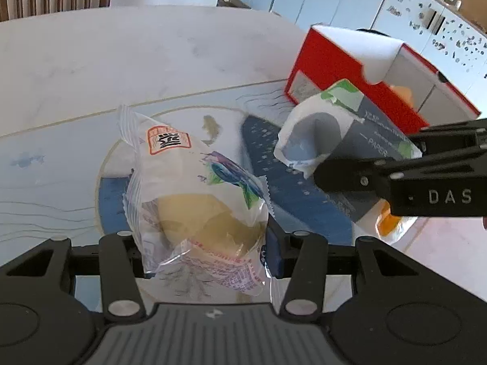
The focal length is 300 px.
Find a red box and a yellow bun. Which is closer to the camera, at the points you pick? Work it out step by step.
Red box: at (376, 63), depth ≈ 46.9 cm
Yellow bun: at (197, 217), depth ≈ 10.9 cm
Compare the depths: 10.9 < 46.9
Answer: yellow bun
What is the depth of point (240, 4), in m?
2.904
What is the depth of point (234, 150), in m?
0.309
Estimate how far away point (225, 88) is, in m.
0.385
